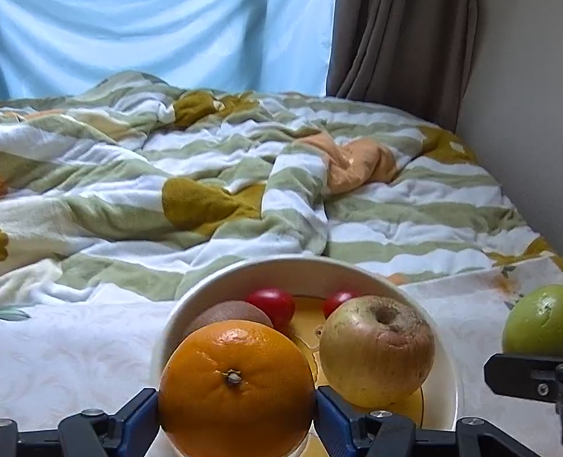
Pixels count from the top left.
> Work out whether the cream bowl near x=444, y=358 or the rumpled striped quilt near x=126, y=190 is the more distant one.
the rumpled striped quilt
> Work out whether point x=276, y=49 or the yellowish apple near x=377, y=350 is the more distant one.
point x=276, y=49
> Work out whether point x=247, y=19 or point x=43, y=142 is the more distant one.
point x=247, y=19
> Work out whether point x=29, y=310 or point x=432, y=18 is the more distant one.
point x=432, y=18
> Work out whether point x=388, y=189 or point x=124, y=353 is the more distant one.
point x=388, y=189
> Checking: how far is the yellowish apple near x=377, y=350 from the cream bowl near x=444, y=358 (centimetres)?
7.4cm
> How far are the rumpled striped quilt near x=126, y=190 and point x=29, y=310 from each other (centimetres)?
40.4cm
